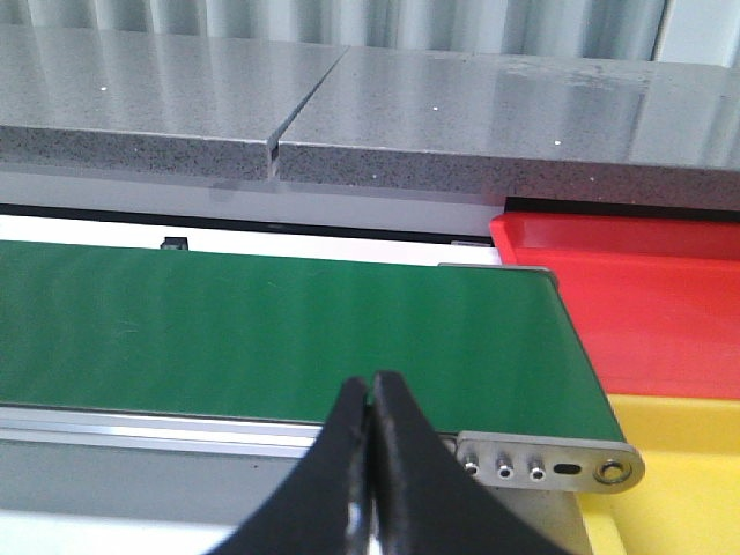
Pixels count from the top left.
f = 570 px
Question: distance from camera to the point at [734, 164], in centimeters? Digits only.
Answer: 50.8

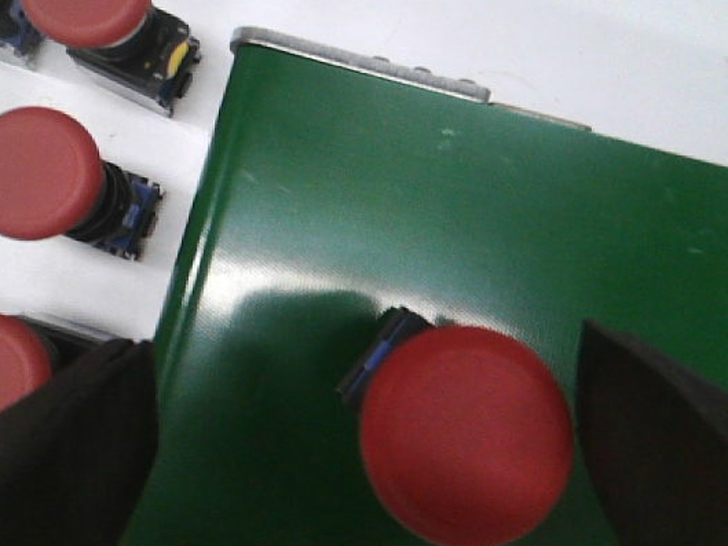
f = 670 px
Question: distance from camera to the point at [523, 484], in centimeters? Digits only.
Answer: 11.3

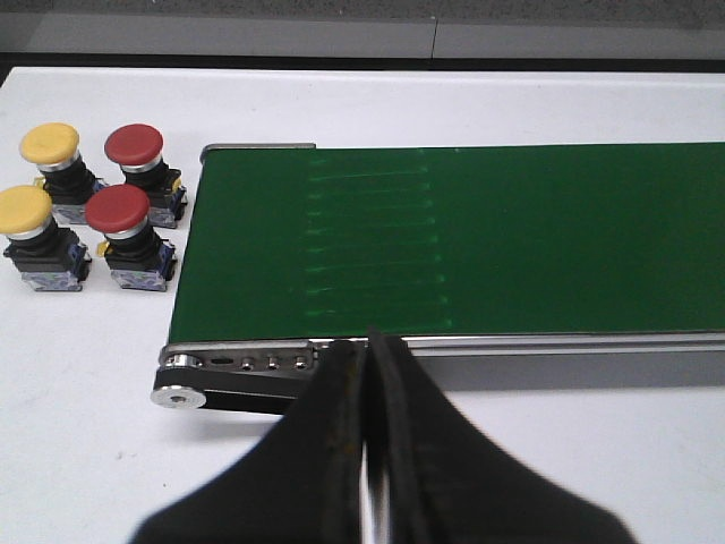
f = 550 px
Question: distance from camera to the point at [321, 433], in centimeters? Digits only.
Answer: 7.8

